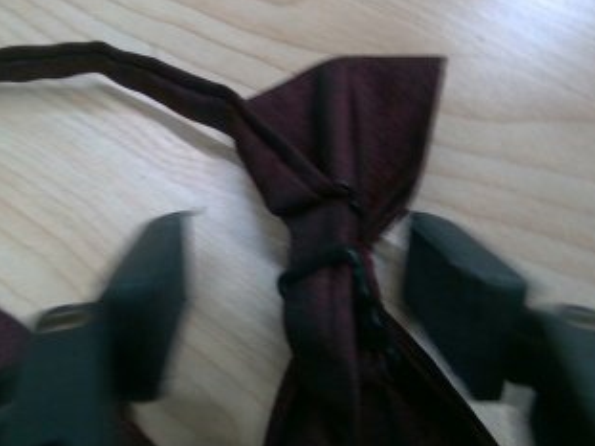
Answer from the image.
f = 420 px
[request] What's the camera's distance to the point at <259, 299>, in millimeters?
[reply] 110 mm
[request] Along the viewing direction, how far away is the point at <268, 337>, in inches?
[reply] 4.2 in
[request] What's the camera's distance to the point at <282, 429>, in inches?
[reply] 3.2 in
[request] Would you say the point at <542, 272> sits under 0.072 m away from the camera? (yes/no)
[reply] no
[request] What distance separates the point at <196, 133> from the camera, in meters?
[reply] 0.124 m
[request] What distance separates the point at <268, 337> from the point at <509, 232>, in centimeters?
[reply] 7.2 cm
